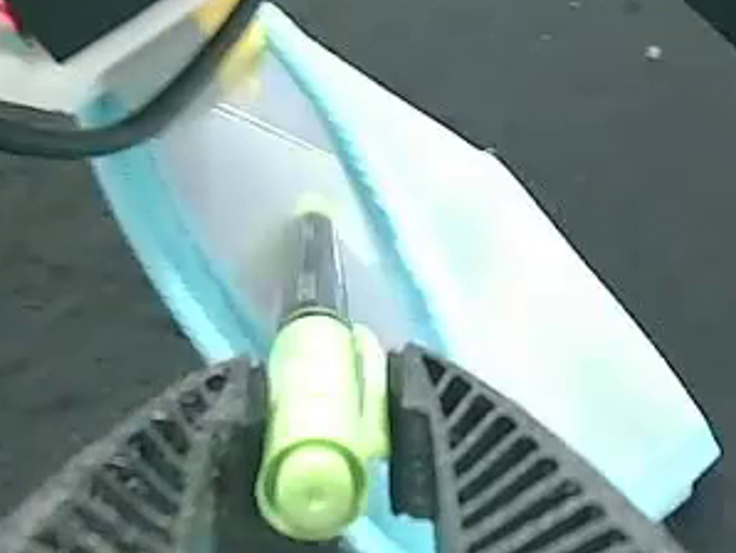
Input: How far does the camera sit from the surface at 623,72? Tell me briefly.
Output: Looks like 447 millimeters.
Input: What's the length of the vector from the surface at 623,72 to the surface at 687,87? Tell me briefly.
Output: Looks like 30 millimeters.
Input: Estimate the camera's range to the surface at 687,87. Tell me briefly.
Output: Its depth is about 456 millimeters.
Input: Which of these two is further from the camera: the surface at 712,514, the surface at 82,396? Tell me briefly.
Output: The surface at 712,514 is deeper.
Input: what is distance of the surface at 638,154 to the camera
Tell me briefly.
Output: Its depth is about 420 millimeters.
